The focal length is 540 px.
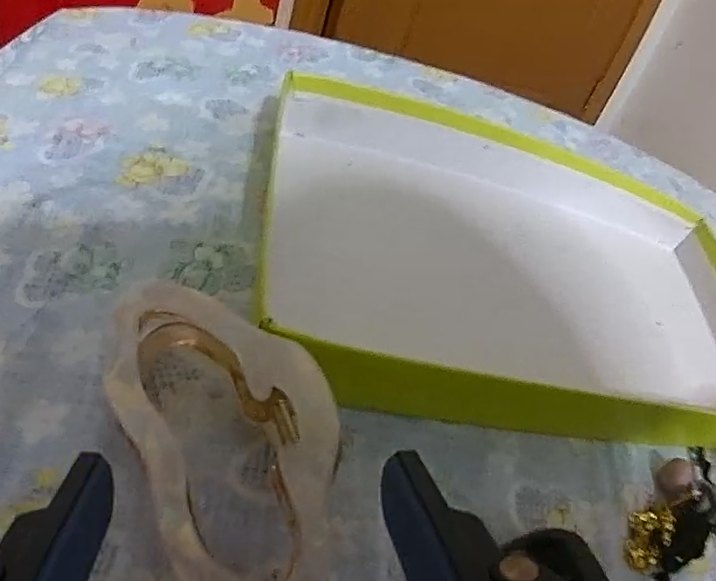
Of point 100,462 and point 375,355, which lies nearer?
point 100,462

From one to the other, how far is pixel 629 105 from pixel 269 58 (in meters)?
1.386

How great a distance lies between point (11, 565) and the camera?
6.2 cm

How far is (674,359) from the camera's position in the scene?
0.247 meters

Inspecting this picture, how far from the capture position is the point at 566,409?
0.173 meters

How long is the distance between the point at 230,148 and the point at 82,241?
0.087 m

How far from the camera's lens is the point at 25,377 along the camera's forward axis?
13.6 centimetres

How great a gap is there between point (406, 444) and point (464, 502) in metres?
0.027

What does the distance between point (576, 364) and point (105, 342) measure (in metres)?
0.186

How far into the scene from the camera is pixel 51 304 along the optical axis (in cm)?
15.5

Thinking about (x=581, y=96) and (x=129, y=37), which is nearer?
(x=129, y=37)

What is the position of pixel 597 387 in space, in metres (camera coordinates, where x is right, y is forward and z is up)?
(0.105, 0.213, -0.039)

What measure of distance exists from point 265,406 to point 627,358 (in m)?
0.183

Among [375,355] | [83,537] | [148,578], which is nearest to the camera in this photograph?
[83,537]

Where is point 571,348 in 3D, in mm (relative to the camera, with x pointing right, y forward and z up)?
(95, 222, -24)

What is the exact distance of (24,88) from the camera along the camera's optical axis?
22.7cm

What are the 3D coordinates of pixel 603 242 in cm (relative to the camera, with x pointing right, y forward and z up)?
(14.5, 28.9, 2.9)

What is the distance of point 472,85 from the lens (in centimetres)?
37.2

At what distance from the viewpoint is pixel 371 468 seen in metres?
0.157

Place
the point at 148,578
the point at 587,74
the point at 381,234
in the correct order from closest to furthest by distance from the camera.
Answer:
the point at 148,578 → the point at 381,234 → the point at 587,74

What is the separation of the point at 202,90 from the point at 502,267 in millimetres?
177

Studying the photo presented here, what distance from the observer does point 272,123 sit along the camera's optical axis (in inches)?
10.21

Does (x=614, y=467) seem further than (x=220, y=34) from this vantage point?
No
